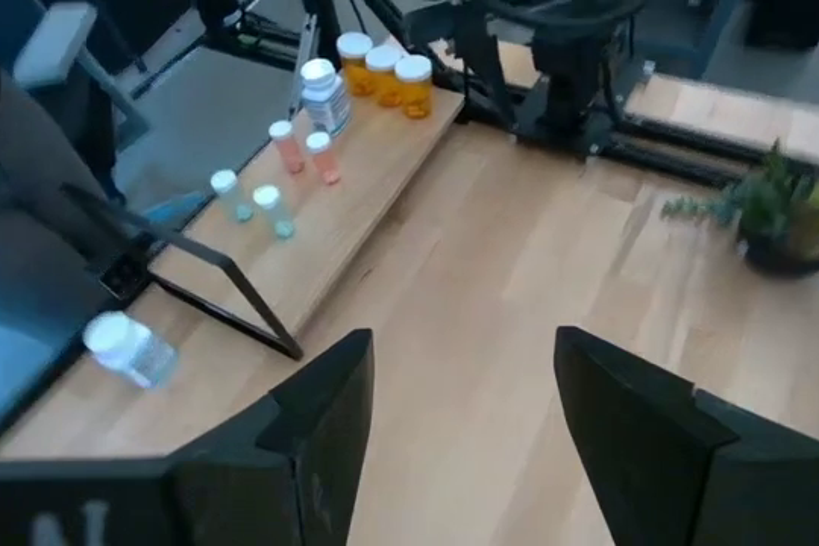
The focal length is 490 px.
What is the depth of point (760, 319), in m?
0.485
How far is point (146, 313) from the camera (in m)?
0.564
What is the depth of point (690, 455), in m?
0.062
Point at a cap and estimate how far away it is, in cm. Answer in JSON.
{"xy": [414, 67], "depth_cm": 59.2}
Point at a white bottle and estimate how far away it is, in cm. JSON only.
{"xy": [131, 351], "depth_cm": 46.4}
